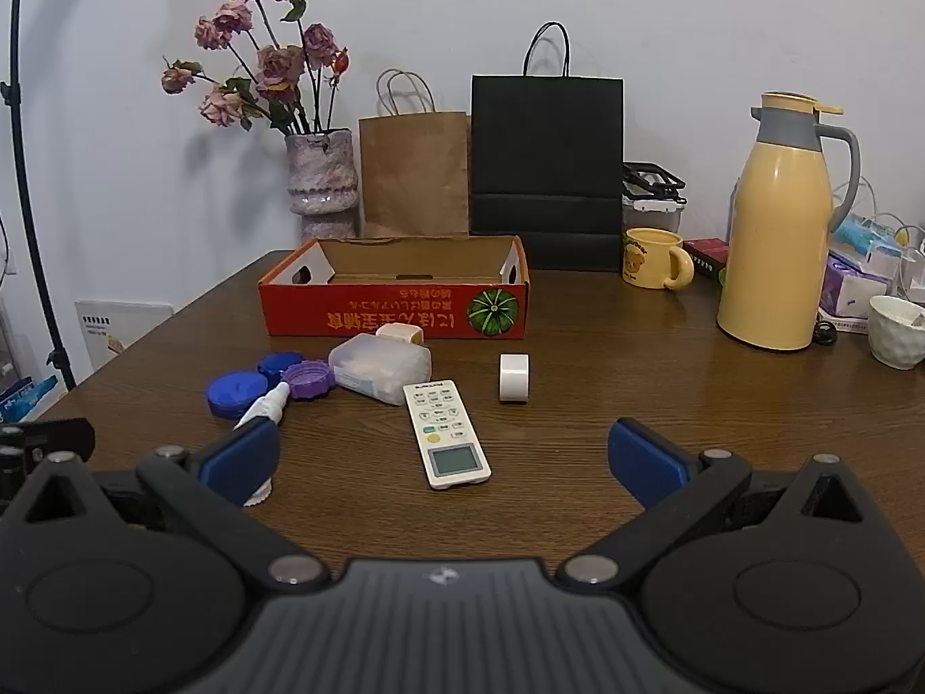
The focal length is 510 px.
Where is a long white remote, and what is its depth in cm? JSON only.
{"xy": [445, 433], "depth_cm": 39.7}
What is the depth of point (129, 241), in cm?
110.7
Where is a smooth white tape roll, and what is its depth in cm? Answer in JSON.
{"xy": [513, 376], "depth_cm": 44.5}
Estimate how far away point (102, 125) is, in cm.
100.0
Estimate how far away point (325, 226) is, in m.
0.894
